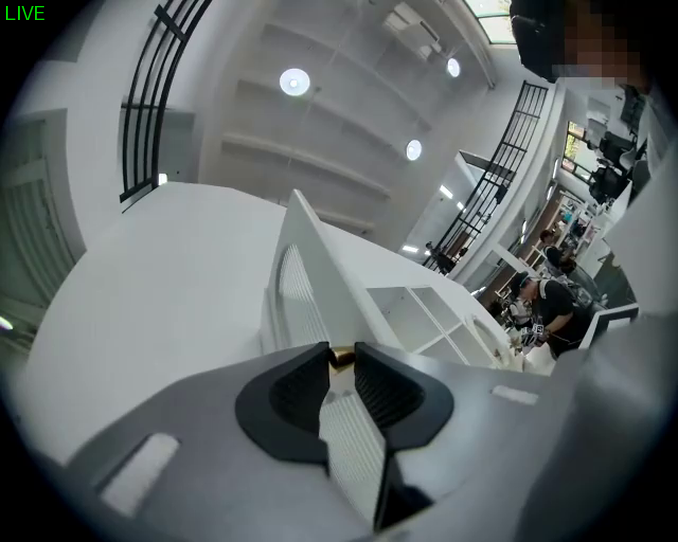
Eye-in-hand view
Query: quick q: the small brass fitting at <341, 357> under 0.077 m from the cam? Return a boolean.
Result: false
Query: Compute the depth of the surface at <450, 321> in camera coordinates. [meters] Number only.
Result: 0.82
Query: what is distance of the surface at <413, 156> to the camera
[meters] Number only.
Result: 3.55
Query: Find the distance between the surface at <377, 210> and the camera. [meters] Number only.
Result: 5.25
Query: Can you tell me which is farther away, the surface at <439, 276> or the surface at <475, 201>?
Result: surface at <475, 201>
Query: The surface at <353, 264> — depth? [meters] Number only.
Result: 1.24
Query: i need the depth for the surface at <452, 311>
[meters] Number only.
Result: 0.81
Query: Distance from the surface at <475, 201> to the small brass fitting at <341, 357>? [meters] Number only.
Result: 5.68
